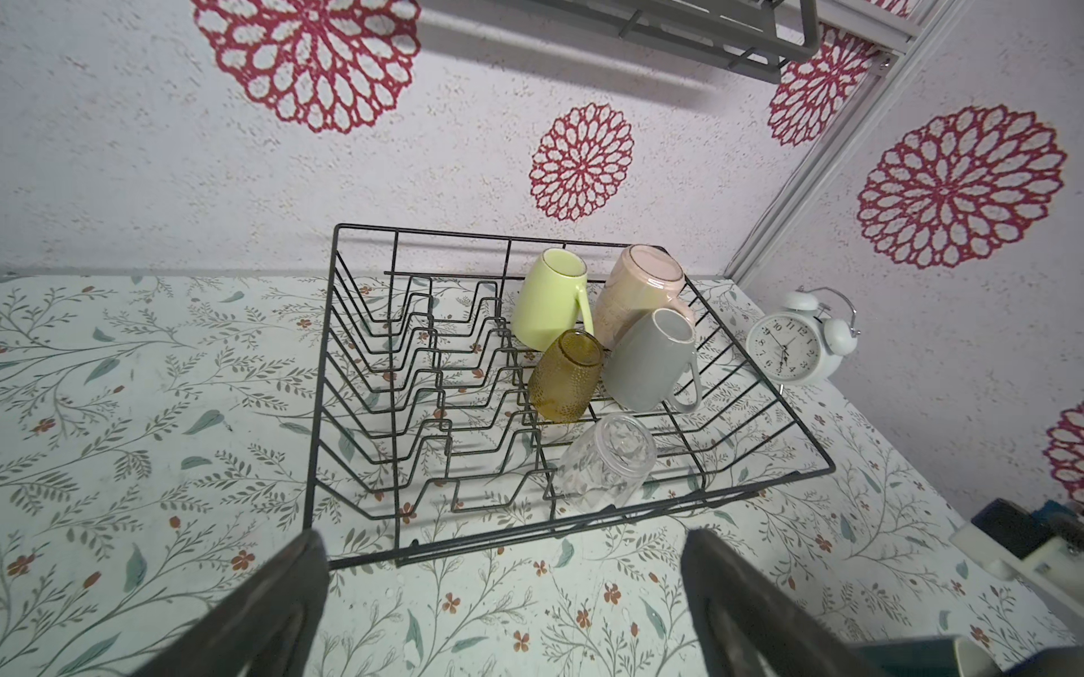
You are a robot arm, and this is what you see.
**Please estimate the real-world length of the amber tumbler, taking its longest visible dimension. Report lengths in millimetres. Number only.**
100

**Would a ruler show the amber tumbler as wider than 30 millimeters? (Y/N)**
Y

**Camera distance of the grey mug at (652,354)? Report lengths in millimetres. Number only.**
423

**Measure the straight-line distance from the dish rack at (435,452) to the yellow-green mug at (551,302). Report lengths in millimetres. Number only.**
204

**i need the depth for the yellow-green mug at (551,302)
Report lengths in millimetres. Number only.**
447

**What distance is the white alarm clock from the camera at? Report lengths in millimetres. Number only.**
549

